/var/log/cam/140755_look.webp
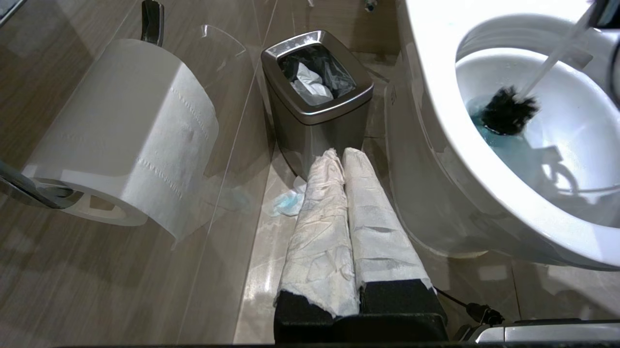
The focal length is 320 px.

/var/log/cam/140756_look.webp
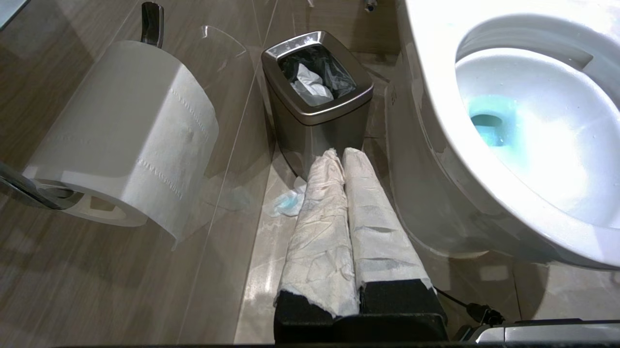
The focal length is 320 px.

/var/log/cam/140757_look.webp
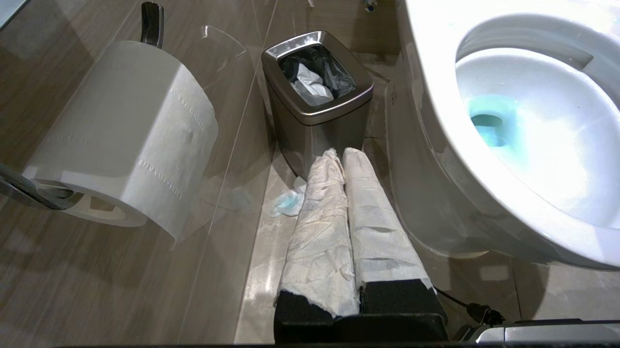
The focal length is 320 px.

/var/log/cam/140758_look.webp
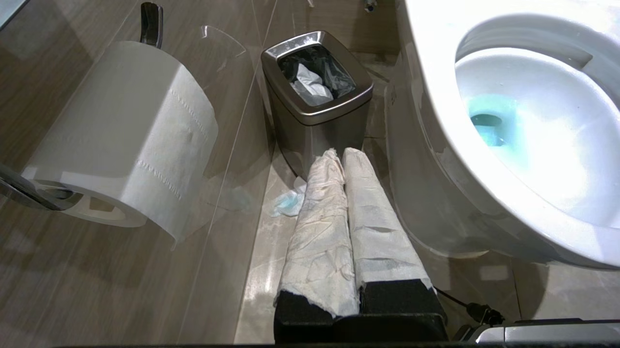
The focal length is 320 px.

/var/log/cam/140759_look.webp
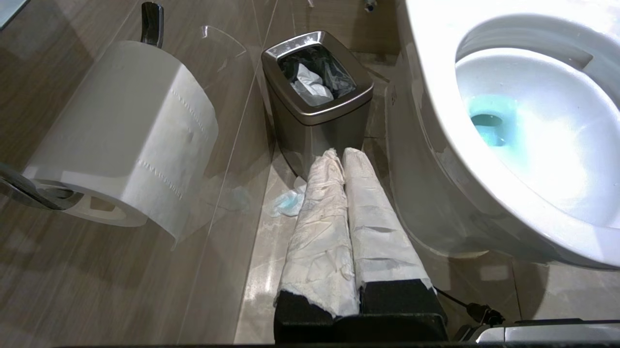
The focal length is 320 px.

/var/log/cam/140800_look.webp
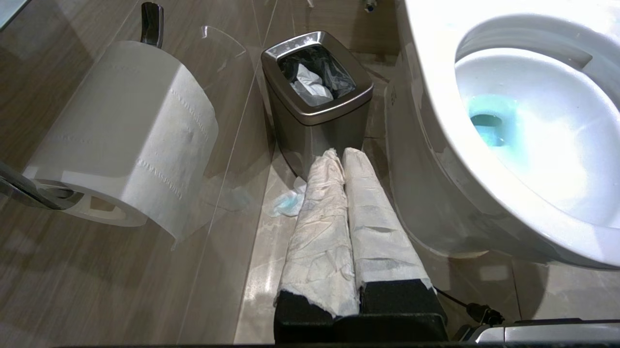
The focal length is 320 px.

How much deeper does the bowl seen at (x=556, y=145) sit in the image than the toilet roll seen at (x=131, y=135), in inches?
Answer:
Roughly 14.8 in farther from the camera.
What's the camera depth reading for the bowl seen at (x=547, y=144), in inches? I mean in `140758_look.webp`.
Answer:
About 22.6 in from the camera.
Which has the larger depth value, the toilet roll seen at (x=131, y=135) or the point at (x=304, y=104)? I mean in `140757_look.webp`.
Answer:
I'd go with the point at (x=304, y=104).
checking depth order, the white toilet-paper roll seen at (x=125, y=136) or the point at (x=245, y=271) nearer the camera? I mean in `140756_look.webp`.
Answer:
The white toilet-paper roll seen at (x=125, y=136) is nearer.
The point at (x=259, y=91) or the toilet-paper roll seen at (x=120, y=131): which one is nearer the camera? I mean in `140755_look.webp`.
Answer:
It's the toilet-paper roll seen at (x=120, y=131).
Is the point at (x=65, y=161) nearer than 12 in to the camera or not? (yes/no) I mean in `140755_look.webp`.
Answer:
Yes
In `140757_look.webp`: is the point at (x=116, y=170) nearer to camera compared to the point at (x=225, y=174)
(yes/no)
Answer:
Yes
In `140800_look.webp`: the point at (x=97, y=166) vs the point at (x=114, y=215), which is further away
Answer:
It's the point at (x=114, y=215).
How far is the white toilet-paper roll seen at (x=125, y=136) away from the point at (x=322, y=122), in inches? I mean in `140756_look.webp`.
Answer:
approx 18.1 in
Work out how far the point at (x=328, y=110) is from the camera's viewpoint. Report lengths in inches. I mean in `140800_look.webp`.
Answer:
The point at (x=328, y=110) sits about 23.7 in away.
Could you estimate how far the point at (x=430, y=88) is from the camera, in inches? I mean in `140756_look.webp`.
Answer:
It's about 17.9 in away.
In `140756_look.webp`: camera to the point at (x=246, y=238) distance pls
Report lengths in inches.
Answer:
About 28.6 in.
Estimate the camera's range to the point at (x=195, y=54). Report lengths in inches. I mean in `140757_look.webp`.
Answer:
Looks like 16.2 in.
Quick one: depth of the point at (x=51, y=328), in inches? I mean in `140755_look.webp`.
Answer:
9.9 in or so.
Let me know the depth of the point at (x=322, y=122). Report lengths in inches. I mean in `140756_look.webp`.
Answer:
The point at (x=322, y=122) sits about 24.3 in away.
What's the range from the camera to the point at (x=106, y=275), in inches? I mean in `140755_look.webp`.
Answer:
Somewhere near 11.9 in.
